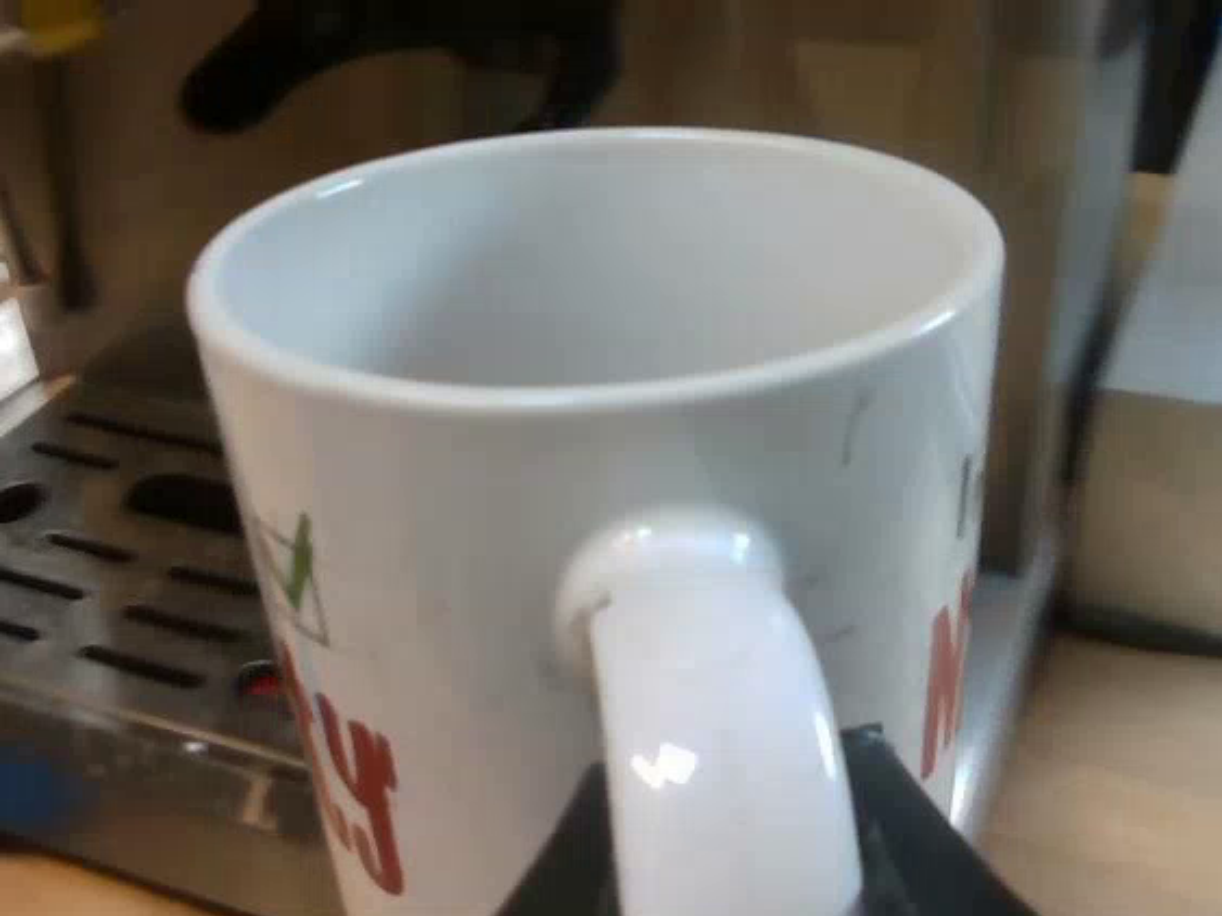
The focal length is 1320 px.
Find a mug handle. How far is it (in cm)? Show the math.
Location: (717, 739)
Edges: (609, 809), (842, 757)
Size in pixels = √((842 − 609)² + (809 − 757)²) = 239 px
Real size ≈ 1.6 cm
Distance from the camera = focal length × real size ÷ size in pixels = 1320 × 1.6 ÷ 239 = 8.8 cm
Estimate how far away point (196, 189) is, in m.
0.35
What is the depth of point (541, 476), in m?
0.10
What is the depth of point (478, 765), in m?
0.12
